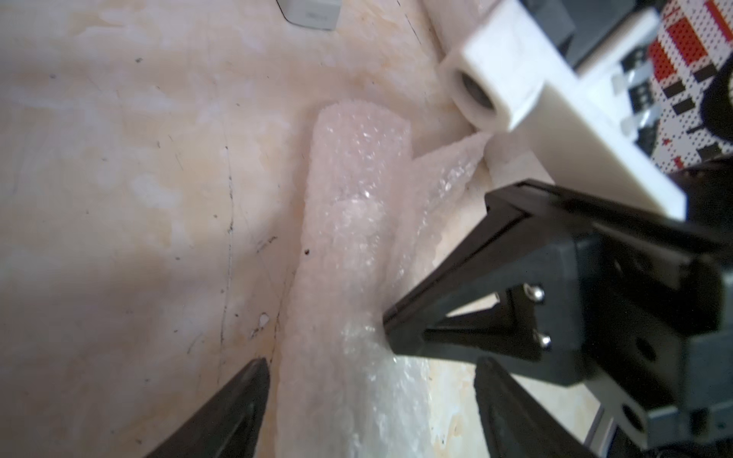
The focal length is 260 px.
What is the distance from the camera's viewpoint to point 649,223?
8.4 cm

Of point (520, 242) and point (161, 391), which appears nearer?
point (520, 242)

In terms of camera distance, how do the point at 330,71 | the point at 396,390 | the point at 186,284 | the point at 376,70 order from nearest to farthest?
the point at 396,390 → the point at 186,284 → the point at 330,71 → the point at 376,70

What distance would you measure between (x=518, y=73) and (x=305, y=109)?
6.76 inches

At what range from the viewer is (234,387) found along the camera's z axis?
7.6 centimetres

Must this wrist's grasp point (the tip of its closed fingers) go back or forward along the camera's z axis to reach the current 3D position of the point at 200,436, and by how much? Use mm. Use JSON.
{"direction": "back", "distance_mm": 35}

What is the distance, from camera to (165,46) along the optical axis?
171mm

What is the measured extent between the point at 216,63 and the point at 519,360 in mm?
250

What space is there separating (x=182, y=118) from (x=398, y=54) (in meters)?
0.23

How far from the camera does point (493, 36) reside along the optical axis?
75 mm

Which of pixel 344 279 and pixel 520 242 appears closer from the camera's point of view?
pixel 520 242

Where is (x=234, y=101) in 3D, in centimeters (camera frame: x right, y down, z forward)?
(-9.7, -8.4, 18.4)

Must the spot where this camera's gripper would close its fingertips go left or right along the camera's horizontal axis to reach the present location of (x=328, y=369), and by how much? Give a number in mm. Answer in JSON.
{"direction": "left", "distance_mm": 19}

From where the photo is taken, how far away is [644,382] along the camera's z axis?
8.8 centimetres

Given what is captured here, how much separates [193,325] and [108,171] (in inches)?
3.56

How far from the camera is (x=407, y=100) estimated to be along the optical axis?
278 millimetres

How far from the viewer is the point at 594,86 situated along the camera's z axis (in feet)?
0.25

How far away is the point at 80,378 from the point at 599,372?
218mm

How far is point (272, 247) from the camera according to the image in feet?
0.56

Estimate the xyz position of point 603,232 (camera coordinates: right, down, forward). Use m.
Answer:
(0.080, 0.002, 0.088)

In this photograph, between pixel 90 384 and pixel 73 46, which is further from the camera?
pixel 73 46

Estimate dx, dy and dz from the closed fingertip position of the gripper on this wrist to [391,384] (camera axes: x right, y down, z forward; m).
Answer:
(0.010, 0.019, 0.026)

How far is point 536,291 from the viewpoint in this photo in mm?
97

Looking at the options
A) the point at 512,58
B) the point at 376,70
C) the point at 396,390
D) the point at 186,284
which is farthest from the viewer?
the point at 376,70

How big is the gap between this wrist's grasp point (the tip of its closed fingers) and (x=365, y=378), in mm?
27

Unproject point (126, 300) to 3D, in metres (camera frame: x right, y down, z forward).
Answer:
(-0.122, 0.035, 0.129)

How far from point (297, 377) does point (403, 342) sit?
0.171 feet
